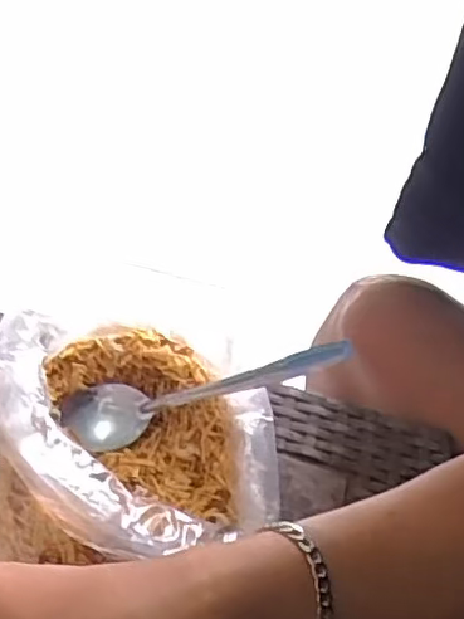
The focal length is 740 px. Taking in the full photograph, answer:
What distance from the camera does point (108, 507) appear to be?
317mm

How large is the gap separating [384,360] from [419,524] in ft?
0.809

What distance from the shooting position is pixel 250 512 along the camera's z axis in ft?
1.194

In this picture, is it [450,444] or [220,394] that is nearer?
[220,394]

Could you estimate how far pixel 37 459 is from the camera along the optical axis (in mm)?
320

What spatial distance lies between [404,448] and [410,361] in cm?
7.8

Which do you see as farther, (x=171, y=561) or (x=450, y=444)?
(x=450, y=444)

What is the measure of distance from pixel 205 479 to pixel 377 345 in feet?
0.642

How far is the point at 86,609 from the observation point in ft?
0.790

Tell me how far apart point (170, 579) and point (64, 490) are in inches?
3.29

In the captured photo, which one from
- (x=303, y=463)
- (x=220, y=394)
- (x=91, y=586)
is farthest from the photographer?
(x=303, y=463)

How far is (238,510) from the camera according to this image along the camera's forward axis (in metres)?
0.369

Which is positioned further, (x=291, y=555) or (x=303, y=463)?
(x=303, y=463)

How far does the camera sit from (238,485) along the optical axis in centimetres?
37.6

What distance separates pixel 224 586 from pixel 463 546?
102 mm

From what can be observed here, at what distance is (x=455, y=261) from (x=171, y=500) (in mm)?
299

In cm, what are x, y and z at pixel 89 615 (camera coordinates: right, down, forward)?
(-4.8, 10.4, 24.0)

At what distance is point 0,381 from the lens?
1.101 feet

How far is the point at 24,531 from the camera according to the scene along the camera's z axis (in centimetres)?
34.7

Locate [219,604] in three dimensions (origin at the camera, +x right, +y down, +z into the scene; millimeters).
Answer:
(-4, 103, 250)

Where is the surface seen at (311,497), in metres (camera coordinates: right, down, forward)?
(0.048, 0.115, 0.445)

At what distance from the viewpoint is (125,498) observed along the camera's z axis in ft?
1.057

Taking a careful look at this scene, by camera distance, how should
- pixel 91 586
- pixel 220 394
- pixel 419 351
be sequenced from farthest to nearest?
pixel 419 351, pixel 220 394, pixel 91 586
